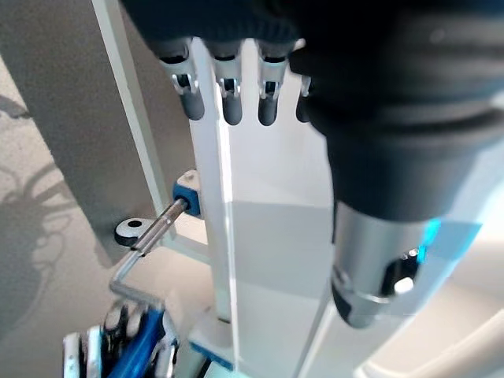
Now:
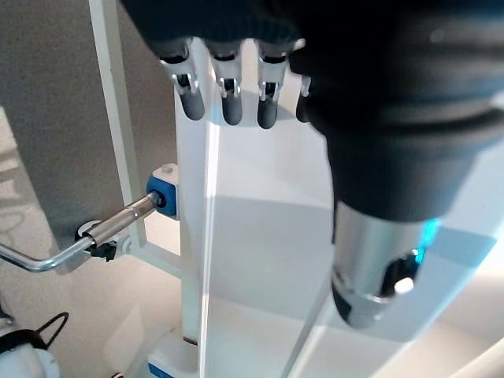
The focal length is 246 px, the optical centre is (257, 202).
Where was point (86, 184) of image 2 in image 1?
[117, 187]
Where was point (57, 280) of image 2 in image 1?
[104, 273]
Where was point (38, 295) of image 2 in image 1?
[90, 287]
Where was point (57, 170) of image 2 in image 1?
[92, 178]
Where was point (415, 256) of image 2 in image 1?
on the gripper
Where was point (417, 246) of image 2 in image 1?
on the gripper
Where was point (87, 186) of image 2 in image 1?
[119, 189]
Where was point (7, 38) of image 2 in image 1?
[31, 65]
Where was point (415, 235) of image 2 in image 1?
on the gripper
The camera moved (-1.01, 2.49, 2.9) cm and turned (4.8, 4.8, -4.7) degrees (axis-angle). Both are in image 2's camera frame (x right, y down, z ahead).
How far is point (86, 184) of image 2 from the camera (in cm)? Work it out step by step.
Same point in image 1: (117, 187)
Lens distortion: small
Without the rotation = (117, 187) rotated by (-4.8, -4.8, 4.7) degrees = (90, 195)
Disparity in y = 195 - 184 = 11 px
Pixels from centre = 195 - 202 = -7 px
Depth = (focal length * move down - pixels from centre * move ahead) / disparity = (246 * 2.49 - (-7) * 2.9) / 11 = (612.54 - (-20.3)) / 11 = 632.84 / 11 = 57.5 cm
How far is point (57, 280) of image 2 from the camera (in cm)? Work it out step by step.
Same point in image 1: (104, 273)
Lens distortion: small
Without the rotation = (104, 273) rotated by (-4.8, -4.8, 4.7) degrees = (62, 286)
Disparity in y = 286 - 280 = 6 px, too small to triangulate
Depth ~ 59.3 cm
